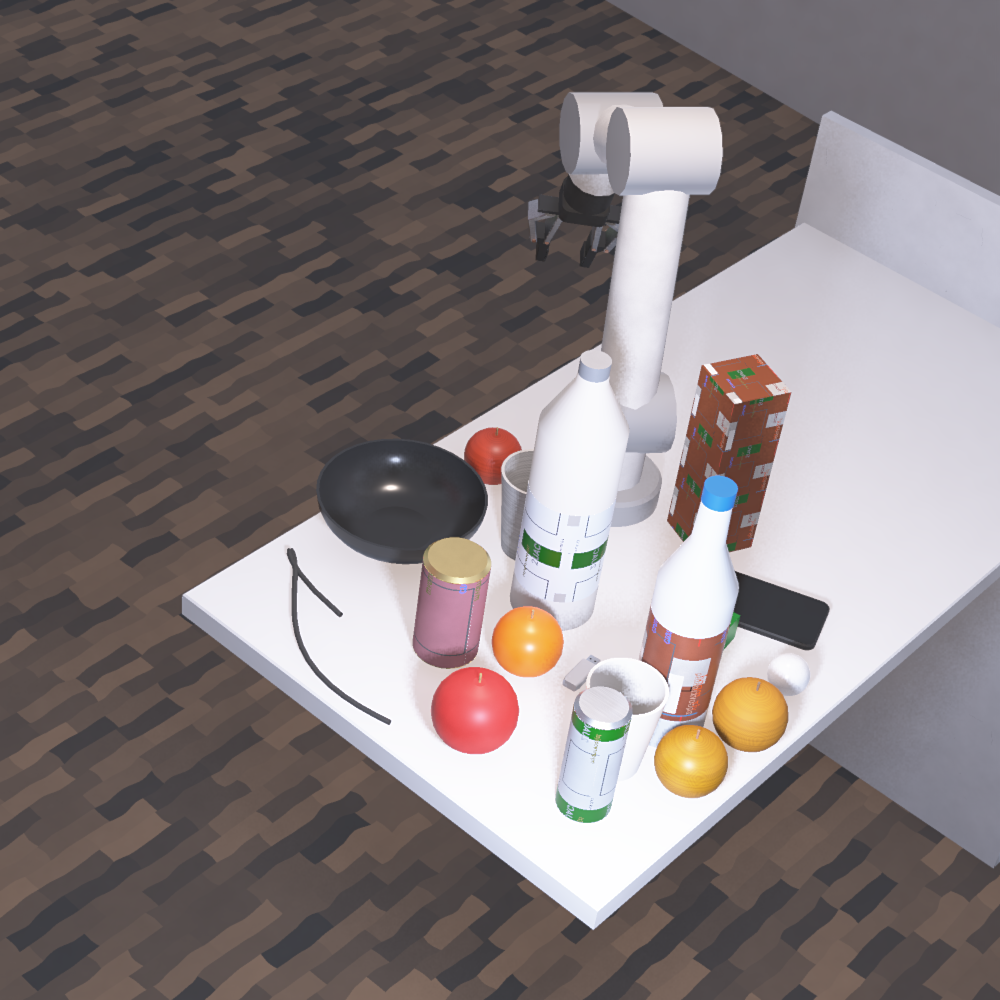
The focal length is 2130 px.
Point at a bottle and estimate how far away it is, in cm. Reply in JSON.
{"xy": [571, 496], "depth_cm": 205.0}
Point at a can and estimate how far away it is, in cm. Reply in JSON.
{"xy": [451, 602], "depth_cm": 204.1}
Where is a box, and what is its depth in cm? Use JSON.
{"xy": [731, 443], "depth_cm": 217.5}
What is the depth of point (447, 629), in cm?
206.4
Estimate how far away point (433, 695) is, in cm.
201.2
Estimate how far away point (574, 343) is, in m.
3.977
